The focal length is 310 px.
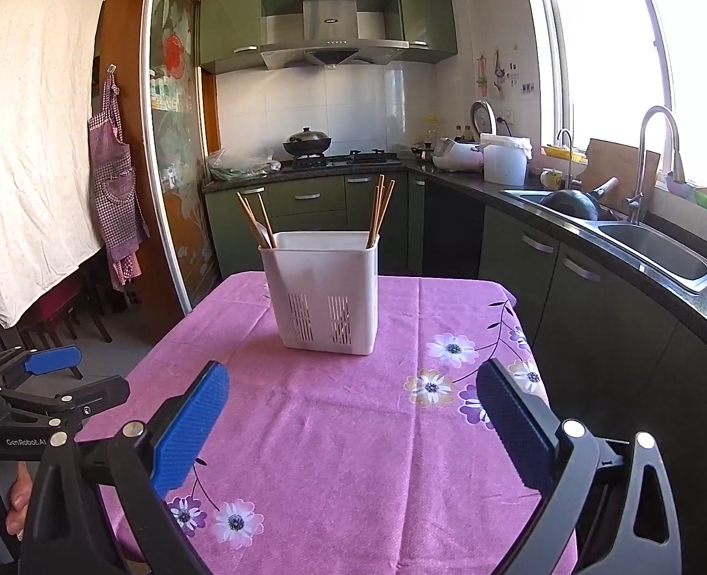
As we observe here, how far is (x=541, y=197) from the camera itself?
98.6cm

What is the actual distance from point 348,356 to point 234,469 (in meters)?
0.214

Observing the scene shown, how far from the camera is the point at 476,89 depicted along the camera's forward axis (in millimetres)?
1616

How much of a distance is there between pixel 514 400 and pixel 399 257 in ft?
6.606

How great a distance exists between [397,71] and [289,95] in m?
0.854

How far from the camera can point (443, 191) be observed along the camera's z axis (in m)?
1.342

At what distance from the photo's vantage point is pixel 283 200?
1756mm

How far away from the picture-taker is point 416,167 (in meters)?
1.696

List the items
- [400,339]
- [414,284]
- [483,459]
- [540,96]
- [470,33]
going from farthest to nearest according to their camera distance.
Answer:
1. [470,33]
2. [540,96]
3. [414,284]
4. [400,339]
5. [483,459]

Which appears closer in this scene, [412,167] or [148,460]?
[148,460]

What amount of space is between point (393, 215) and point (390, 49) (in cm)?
113.2

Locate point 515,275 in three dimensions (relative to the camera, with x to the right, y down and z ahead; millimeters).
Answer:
(527, -37, 898)

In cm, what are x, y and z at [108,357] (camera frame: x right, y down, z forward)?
(-151.8, 44.5, 141.4)

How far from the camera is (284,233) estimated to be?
406mm

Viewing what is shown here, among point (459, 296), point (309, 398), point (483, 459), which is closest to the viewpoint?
point (483, 459)

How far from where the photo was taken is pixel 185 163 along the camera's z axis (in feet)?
4.674

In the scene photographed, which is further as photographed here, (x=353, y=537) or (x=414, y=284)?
(x=414, y=284)

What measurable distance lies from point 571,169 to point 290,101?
1.886 metres

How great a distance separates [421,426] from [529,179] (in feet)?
4.482

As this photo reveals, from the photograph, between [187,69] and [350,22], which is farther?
[350,22]

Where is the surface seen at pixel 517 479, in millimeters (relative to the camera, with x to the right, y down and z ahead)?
(161, 189, 224)

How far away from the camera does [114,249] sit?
1055 millimetres

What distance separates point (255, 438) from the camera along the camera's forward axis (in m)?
0.294
